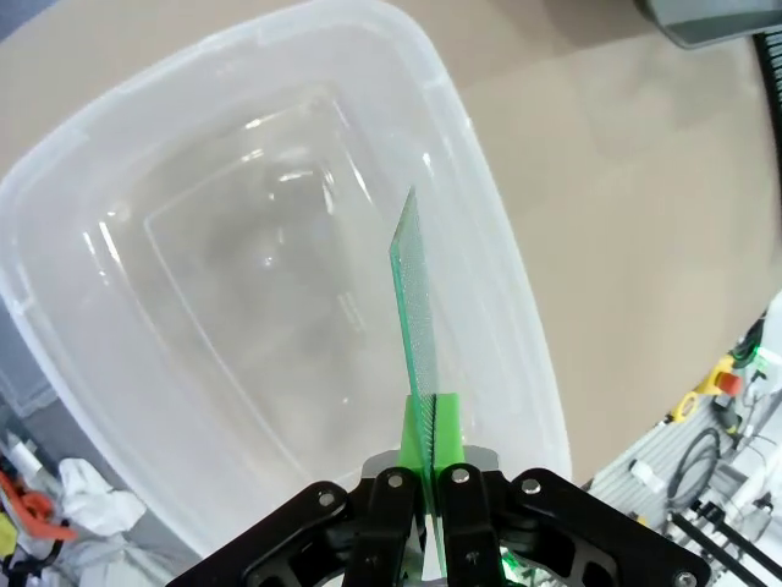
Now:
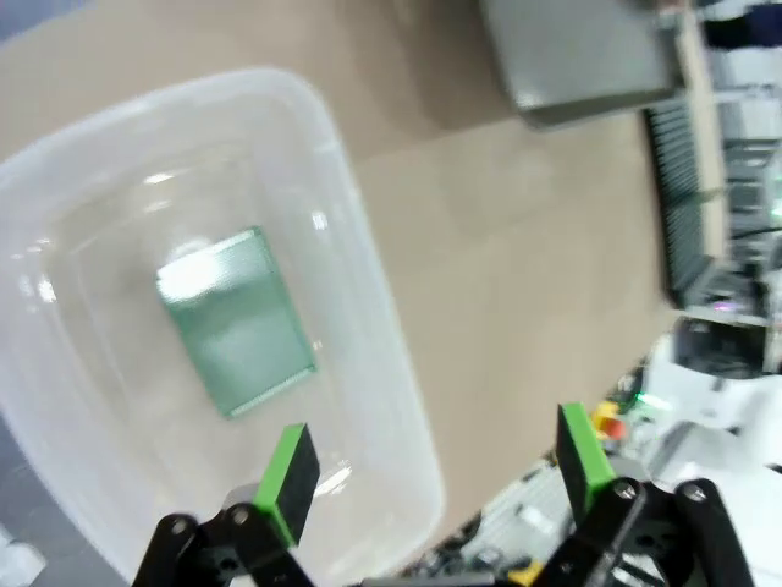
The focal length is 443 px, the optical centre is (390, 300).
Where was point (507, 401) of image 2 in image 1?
[632, 358]
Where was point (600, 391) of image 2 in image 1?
[724, 346]
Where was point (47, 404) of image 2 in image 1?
[133, 381]
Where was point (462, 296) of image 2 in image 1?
[589, 243]
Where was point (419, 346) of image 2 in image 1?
[543, 300]
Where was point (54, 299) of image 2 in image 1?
[132, 271]
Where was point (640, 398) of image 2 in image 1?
[759, 352]
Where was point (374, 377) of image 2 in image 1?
[497, 343]
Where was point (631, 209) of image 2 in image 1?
[757, 147]
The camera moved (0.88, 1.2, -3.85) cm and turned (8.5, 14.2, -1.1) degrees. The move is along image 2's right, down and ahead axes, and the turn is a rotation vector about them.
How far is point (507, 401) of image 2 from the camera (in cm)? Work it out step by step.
In image 1: (632, 358)
Lens distortion: too large to triangulate
Depth by eye ≈ 47.7 cm
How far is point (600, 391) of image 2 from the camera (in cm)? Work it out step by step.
In image 1: (724, 346)
Lens distortion: too large to triangulate
Depth by eye ≈ 59.1 cm
